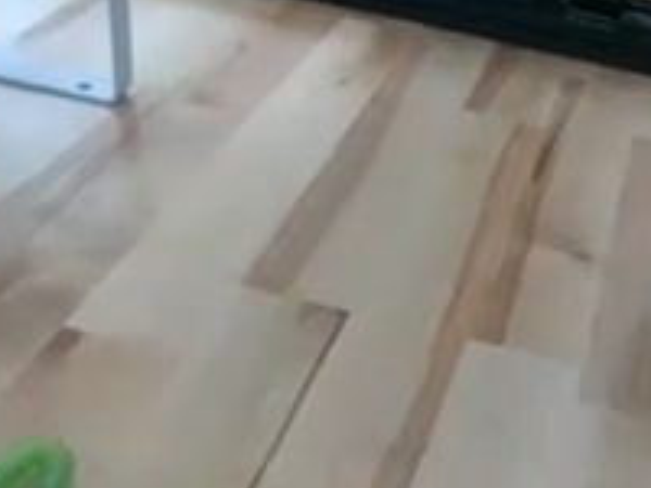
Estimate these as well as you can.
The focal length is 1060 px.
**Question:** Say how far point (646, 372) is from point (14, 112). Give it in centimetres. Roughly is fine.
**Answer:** I get 30 centimetres.

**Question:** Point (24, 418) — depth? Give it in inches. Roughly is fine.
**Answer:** Somewhere near 13 inches.

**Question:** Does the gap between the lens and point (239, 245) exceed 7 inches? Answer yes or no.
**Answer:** Yes

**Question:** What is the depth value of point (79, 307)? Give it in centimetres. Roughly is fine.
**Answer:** About 39 centimetres.

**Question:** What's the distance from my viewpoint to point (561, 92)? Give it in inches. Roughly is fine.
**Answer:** Looks like 22 inches.

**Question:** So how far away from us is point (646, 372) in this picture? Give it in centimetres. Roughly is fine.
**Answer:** That's 37 centimetres.

